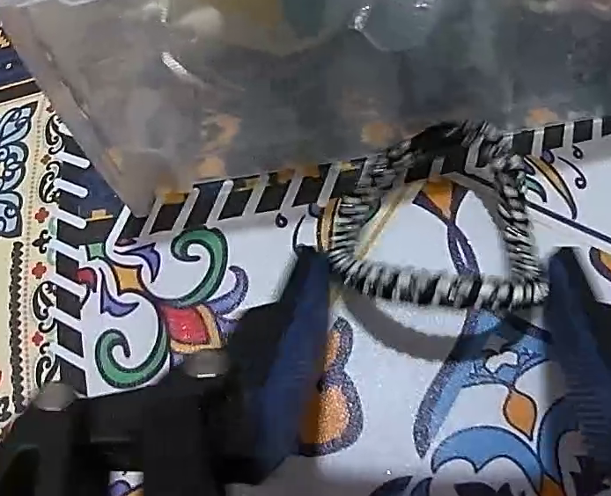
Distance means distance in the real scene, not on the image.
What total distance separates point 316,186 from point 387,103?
0.110ft

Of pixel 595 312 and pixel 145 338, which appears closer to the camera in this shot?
pixel 595 312

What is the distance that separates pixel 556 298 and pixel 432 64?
58mm

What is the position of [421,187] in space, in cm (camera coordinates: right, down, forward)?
(3.1, -1.6, 14.0)

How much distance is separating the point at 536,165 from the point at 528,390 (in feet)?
0.208

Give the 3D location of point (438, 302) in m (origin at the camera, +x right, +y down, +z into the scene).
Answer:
(0.031, 0.014, 0.127)

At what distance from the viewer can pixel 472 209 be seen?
136 mm

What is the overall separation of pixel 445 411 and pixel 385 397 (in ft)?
0.046

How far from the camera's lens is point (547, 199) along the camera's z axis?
0.134 metres

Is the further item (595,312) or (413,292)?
(413,292)

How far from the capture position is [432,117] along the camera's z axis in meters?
0.130

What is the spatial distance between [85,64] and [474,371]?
0.105 meters

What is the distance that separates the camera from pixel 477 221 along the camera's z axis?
5.28 inches

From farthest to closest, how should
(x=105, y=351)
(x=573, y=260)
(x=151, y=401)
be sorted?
(x=105, y=351) → (x=573, y=260) → (x=151, y=401)

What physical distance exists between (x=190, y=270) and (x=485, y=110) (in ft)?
0.286

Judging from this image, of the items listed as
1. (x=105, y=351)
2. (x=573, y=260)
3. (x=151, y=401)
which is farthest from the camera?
(x=105, y=351)

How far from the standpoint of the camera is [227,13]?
8.8cm

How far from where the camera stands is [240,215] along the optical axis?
0.144 metres

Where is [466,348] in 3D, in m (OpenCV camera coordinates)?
(0.036, 0.025, 0.122)

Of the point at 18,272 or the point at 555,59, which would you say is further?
the point at 18,272

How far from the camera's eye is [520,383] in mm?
116

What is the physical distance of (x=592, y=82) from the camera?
123 mm

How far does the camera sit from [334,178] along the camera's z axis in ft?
0.478
